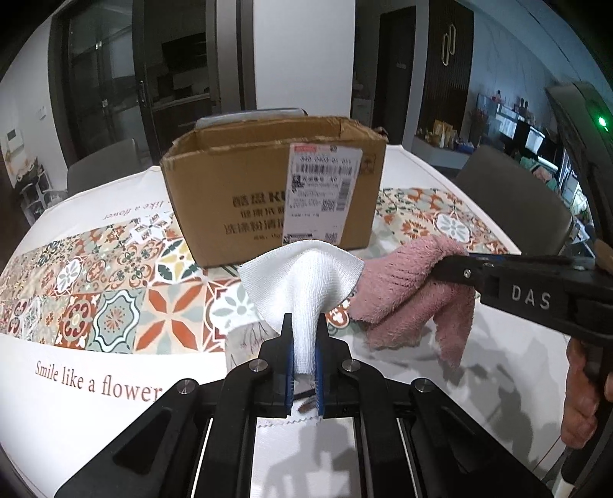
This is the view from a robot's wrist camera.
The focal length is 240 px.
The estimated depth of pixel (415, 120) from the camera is 80.9 in.
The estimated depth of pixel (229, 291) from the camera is 10.5 in.
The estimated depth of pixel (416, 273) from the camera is 5.9 in.
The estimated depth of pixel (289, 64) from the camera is 39.5 in.
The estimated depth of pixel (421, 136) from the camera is 81.1 in.
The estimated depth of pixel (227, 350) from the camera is 8.3 in.
